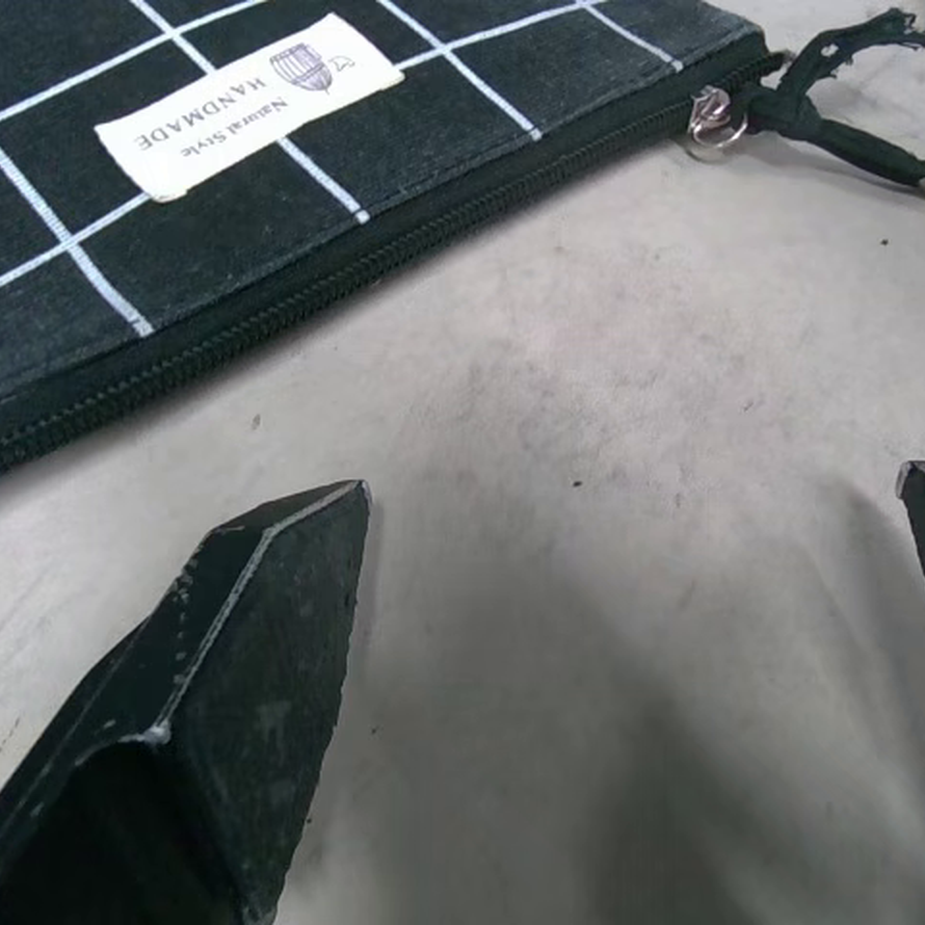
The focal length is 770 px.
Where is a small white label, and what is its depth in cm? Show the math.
Location: (249, 105)
Opposite edges: (121, 169), (375, 48)
Size in pixels = sqrt((375 - 121)^2 + (169 - 48)^2) = 281 px
Real size: about 5.3 cm
Distance from the camera = focal length * real size / size in pixels = 770 * 5.3 / 281 = 14.5 cm
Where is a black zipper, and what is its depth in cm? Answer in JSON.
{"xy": [14, 432], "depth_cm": 10.9}
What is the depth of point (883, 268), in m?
0.141
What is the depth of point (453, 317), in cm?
13.2
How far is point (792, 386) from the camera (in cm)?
12.4
